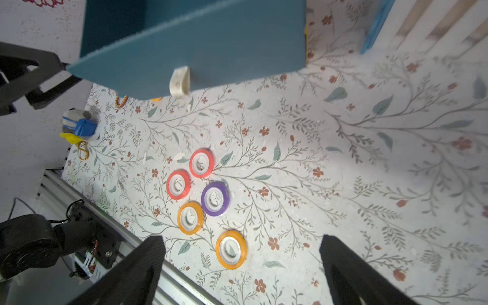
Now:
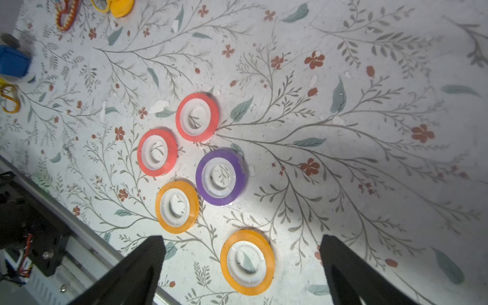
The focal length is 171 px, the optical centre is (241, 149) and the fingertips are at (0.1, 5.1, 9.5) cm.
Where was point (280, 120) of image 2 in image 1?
[247, 164]
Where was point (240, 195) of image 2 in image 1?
[226, 209]
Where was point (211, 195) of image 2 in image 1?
[210, 210]
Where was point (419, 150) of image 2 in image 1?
[316, 181]
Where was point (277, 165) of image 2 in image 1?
[246, 191]
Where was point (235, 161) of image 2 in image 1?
[223, 189]
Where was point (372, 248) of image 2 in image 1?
[296, 237]
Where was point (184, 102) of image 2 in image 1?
[194, 154]
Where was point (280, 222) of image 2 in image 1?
[249, 225]
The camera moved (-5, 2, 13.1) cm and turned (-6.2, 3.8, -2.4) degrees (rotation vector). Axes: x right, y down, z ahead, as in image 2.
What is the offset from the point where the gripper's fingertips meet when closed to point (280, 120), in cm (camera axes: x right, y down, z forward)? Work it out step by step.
Match in image 1: (247, 164)
Lens distortion: small
With the camera's turn undone = (247, 164) rotated by (6.2, -3.8, 2.4) degrees = (235, 145)
Parallax in x = 235 - 280 = -45 px
Pixels from centre = 235 - 241 = -6 px
Depth = (focal length * move right - pixels from centre * move ahead) / parallax = (171 * (-5) - (-6) * 13.1) / (-45) = (-855 - (-78.6)) / (-45) = -776.4 / (-45) = 17.3 cm
Right of the camera = (x - centre x) * depth / focal length = (280 - 241) * 17.3 / 171 = 3.9 cm
Down from the camera = (y - centre y) * depth / focal length = (120 - 149) * 17.3 / 171 = -2.9 cm
From the fingertips = (right, down, depth) - fingertips = (3.9, -2.9, 17.3) - (0.1, 5.1, 9.5) = (3.8, -8.0, 7.8) cm
Between the fingers? no
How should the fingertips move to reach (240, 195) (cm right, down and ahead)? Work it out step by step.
Match in image 1: (226, 209)
Lens distortion: small
With the camera's turn undone = (226, 209) rotated by (6.2, -3.8, 2.4) degrees = (213, 188)
Parallax in x = 213 - 240 = -27 px
Pixels from centre = 213 - 241 = -28 px
Depth = (focal length * move right - pixels from centre * move ahead) / parallax = (171 * (-5) - (-28) * 13.1) / (-27) = (-855 - (-366.8)) / (-27) = -488.2 / (-27) = 18.1 cm
Right of the camera ~ -0.2 cm
Down from the camera ~ 4.6 cm
From the fingertips = (right, down, depth) - fingertips = (-0.2, 4.6, 18.1) - (0.1, 5.1, 9.5) = (-0.3, -0.5, 8.6) cm
Between the fingers? no
